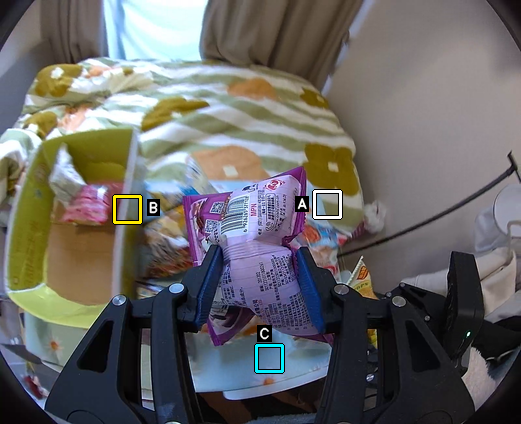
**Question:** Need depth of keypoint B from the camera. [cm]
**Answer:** 21.4 cm, roughly.

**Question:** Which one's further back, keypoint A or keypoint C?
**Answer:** keypoint A

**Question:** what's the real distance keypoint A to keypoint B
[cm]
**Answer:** Looks like 62.8 cm.

